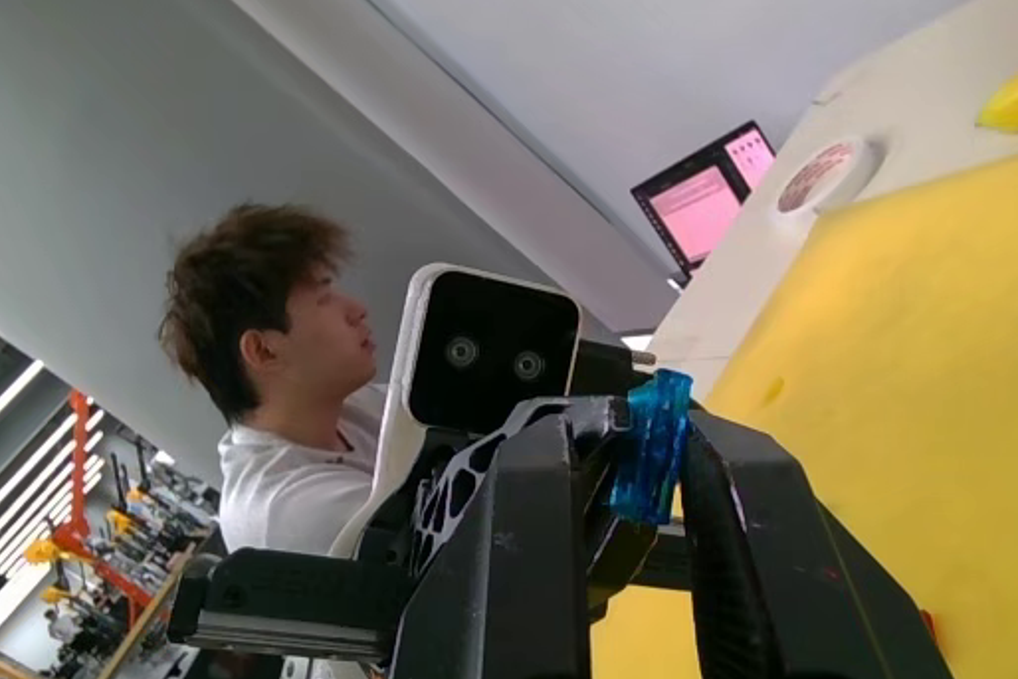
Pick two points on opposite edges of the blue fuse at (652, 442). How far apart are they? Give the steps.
True size ≈ 2.0 cm
Edge pixels: (638, 521), (666, 369)
Size in pixels = √((666 - 638)² + (521 - 369)²) = 155 px
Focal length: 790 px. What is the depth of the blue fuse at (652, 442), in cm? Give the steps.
Depth = focal length × true size / size in pixels = 790 × 2.0 / 155 = 10.2 cm
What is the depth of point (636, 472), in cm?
10.0
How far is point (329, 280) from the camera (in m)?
0.886
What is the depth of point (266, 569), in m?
0.155
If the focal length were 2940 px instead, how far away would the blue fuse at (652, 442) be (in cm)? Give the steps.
Depth = focal length × true size / size in pixels = 2940 × 2.0 / 155 = 37.9 cm
